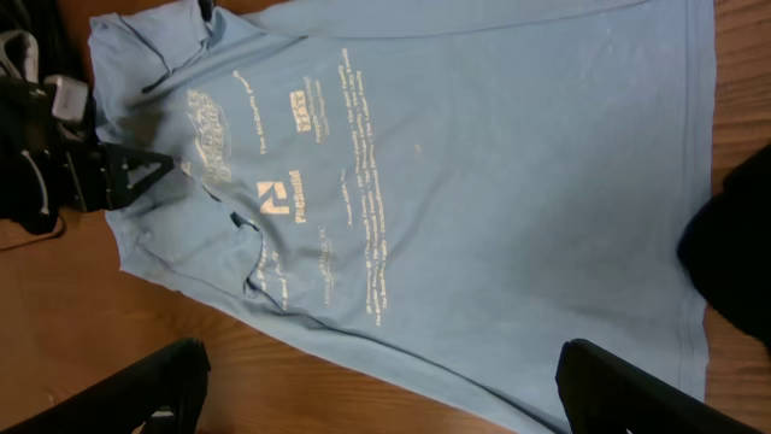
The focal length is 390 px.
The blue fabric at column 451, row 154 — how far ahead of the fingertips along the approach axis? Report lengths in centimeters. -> 24.6 centimeters
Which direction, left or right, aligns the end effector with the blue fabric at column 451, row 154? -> Right
